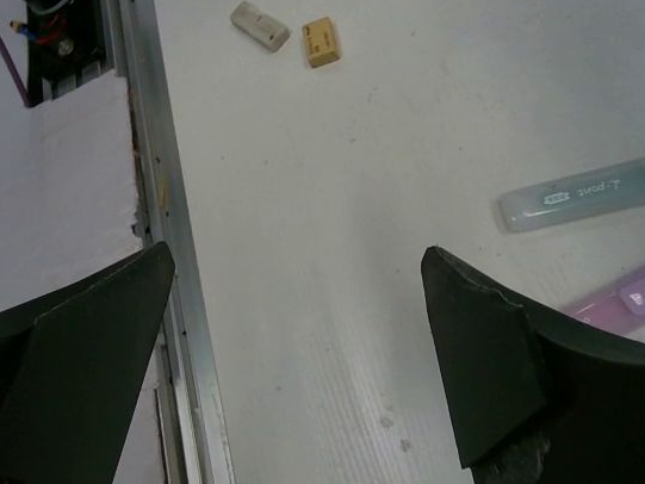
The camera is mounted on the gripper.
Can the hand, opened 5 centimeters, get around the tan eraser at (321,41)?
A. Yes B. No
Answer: A
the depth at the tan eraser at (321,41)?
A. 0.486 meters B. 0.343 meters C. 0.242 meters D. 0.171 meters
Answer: B
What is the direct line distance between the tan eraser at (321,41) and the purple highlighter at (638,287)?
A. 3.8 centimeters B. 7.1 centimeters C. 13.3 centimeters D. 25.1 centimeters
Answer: D
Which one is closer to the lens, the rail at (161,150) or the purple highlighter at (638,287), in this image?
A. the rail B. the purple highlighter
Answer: B
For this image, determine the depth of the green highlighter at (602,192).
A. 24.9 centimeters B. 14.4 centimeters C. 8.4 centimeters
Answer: A
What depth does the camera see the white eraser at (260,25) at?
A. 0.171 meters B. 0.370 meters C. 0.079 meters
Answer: B
